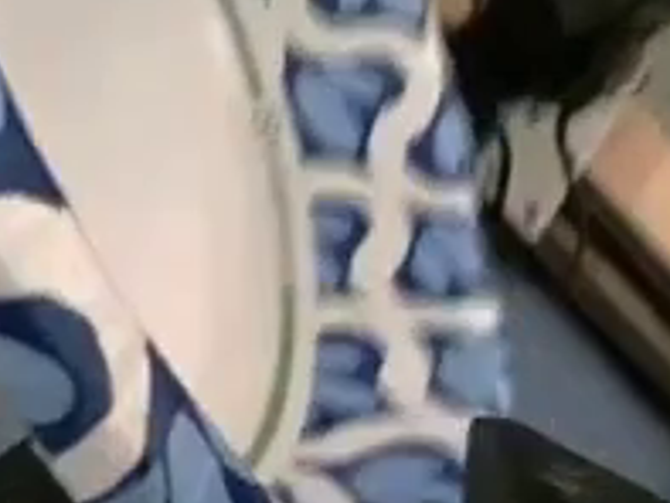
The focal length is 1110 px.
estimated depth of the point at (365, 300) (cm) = 18.4
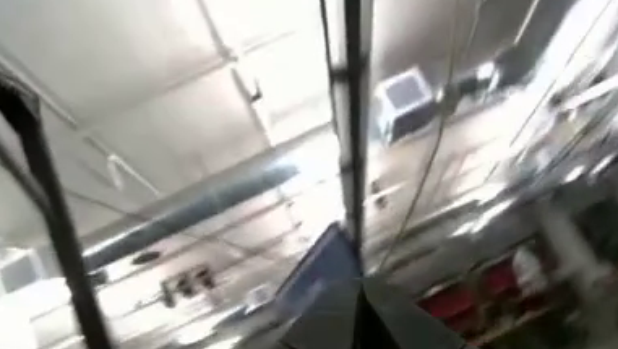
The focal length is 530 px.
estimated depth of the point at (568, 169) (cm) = 522.6
